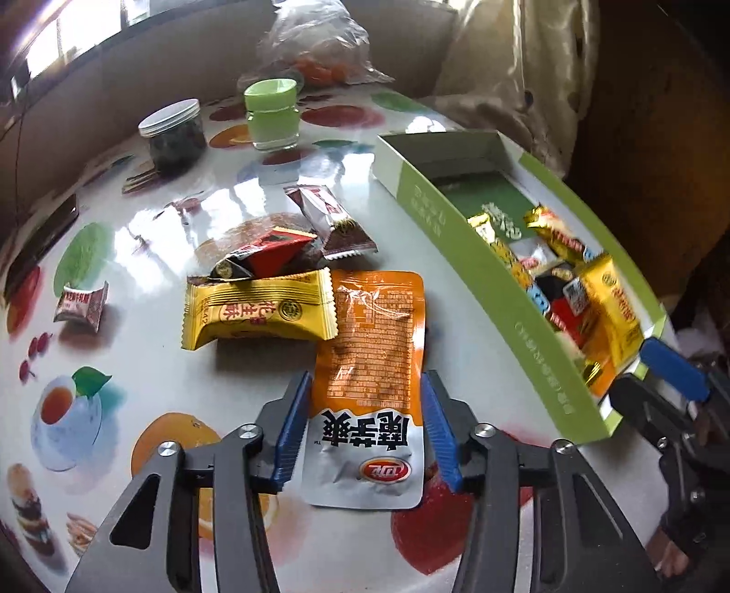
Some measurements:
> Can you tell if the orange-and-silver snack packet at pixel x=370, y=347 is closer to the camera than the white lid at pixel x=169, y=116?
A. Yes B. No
A
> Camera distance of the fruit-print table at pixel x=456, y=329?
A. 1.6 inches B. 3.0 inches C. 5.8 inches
C
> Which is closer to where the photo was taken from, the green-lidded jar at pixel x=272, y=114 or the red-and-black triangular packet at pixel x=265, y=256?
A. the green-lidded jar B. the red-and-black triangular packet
B
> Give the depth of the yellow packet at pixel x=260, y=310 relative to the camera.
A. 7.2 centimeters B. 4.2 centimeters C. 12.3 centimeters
C
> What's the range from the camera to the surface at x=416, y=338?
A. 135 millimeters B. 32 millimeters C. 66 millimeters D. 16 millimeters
A
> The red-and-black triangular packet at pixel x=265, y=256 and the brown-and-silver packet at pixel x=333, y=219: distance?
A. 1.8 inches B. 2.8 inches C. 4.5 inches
A
